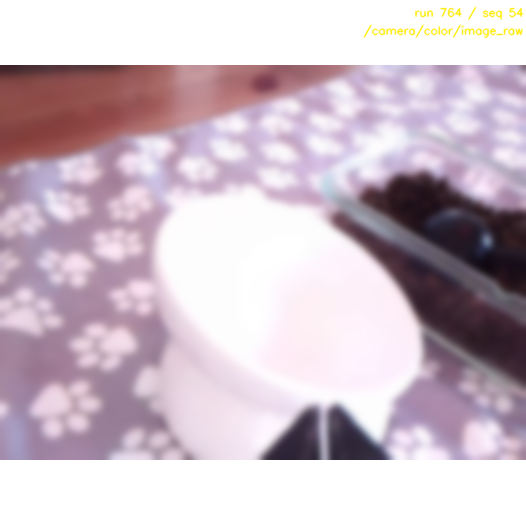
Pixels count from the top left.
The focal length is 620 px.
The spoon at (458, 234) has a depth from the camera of 35cm.
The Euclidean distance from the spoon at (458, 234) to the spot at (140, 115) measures 30cm.
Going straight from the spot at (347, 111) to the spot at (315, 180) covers 13cm.
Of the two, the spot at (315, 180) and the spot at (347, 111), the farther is the spot at (347, 111).
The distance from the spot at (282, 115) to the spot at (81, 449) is 37cm.
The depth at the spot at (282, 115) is 56cm.
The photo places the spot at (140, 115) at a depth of 54cm.
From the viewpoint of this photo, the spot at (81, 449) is 29cm away.
